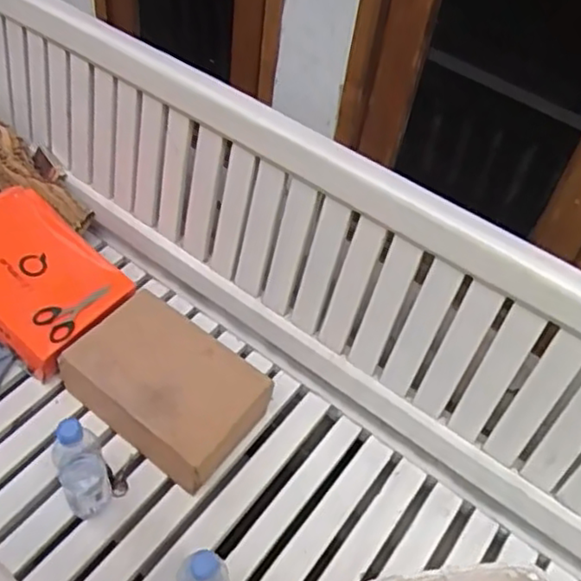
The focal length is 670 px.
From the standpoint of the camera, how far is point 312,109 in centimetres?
119.1

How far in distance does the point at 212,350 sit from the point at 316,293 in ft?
0.704

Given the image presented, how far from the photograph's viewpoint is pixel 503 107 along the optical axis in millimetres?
1211

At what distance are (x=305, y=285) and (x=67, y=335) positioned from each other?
0.430 metres

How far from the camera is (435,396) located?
110.6 centimetres

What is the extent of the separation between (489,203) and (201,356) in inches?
26.48

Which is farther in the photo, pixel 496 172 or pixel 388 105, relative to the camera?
pixel 496 172

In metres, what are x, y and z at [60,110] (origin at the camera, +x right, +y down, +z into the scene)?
(-0.507, -0.396, 1.437)

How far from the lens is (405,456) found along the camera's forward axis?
47.99 inches

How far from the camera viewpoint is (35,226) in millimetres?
1305

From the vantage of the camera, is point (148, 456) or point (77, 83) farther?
point (77, 83)

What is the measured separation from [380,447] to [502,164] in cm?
59.3

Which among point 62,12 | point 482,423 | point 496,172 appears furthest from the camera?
point 496,172

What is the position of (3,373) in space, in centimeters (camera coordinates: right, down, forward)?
(-52.6, 15.0, 123.5)

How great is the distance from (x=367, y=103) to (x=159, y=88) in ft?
1.180

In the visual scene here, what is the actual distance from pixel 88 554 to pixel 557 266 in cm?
82.3

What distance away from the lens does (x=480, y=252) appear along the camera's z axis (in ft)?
2.997

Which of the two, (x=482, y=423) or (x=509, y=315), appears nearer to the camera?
(x=509, y=315)

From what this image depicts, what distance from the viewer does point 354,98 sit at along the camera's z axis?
1.111m

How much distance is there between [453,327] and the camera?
3.397ft

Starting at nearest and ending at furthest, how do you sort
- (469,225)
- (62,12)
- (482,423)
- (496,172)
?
(469,225), (482,423), (62,12), (496,172)

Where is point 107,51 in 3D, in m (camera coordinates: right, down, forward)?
(-0.320, -0.418, 1.137)

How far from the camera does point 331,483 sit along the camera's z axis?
118.7 centimetres
